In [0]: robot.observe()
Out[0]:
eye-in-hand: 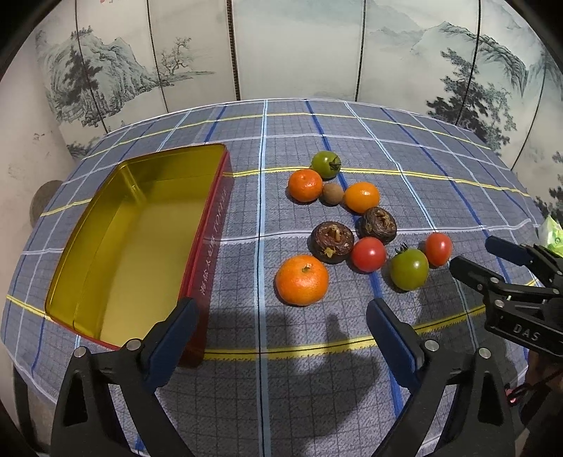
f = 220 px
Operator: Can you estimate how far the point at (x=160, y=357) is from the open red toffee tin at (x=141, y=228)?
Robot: 21.3 cm
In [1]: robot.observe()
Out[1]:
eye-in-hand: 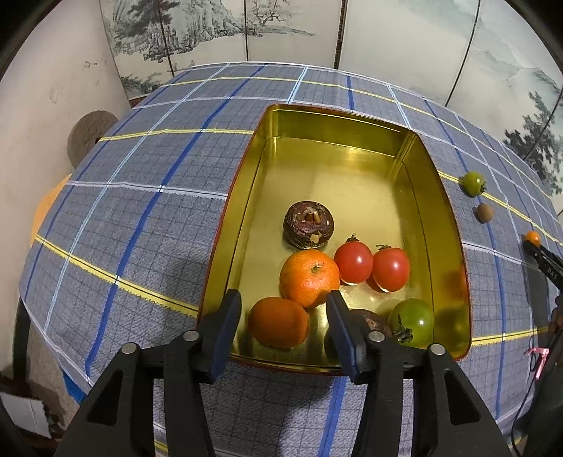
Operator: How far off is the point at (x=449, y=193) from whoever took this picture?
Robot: 21.7 cm
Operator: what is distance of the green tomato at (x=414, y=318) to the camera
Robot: 11.6 cm
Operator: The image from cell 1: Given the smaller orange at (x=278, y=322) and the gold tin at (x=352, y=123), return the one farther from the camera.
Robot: the gold tin
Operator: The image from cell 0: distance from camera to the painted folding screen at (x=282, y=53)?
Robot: 59.7 cm
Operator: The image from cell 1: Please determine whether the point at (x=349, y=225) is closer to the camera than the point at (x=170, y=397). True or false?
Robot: false
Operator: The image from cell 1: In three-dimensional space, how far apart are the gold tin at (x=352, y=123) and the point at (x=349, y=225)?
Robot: 12.0 cm
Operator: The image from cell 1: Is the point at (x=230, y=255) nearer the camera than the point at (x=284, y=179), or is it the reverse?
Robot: the point at (x=230, y=255)
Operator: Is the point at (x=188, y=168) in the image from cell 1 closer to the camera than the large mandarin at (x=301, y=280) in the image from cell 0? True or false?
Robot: false
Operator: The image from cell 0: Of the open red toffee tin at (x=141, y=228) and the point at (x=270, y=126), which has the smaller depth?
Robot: the open red toffee tin at (x=141, y=228)
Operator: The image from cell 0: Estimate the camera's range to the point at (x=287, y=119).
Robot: 39.2 cm
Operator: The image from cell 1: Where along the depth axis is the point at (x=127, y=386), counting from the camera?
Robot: 4.3 cm
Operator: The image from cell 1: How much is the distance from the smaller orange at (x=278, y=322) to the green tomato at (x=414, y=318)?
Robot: 9.0 cm
